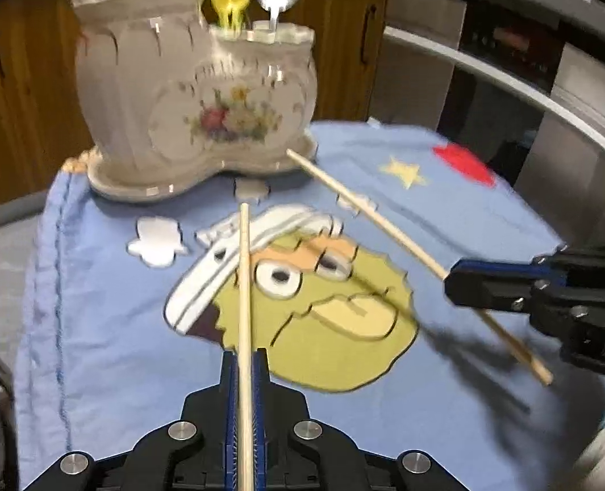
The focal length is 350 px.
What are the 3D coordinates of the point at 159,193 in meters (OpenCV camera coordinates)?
(-0.093, -0.036, 0.215)

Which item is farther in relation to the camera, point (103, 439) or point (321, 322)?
point (321, 322)

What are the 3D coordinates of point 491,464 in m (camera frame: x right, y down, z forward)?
(0.099, 0.103, 0.130)

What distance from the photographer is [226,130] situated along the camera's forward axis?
0.228 meters

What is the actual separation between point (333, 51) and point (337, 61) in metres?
0.031

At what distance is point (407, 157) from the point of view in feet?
1.147

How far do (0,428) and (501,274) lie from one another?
64.0cm

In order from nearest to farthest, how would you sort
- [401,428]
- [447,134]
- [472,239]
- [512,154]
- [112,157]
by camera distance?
[401,428] → [112,157] → [472,239] → [512,154] → [447,134]

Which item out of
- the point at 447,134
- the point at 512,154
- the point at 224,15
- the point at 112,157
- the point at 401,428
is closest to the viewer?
the point at 401,428

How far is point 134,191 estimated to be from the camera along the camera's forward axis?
21.0cm

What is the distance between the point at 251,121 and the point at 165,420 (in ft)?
0.624

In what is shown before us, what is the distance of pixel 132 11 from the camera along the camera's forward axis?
14.2 cm

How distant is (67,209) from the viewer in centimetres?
20.7

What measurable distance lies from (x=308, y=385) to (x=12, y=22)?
1062 millimetres

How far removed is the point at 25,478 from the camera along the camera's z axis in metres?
0.086

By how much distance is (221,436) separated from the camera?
0.075 m

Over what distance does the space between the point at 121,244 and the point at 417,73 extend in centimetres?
64.1

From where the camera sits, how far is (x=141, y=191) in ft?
0.693

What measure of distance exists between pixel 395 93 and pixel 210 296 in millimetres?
669

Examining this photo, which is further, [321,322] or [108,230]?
[108,230]

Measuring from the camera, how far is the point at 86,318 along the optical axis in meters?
0.154

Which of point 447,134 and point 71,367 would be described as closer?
point 71,367

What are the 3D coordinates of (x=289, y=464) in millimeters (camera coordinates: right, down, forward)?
(-1, 49, 68)
